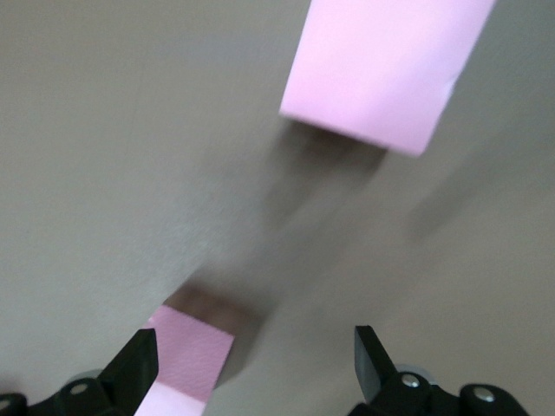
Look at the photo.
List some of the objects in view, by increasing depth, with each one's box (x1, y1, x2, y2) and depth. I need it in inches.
1. pink block: [280, 0, 495, 155], 4.7 in
2. pink block: [135, 306, 233, 416], 8.7 in

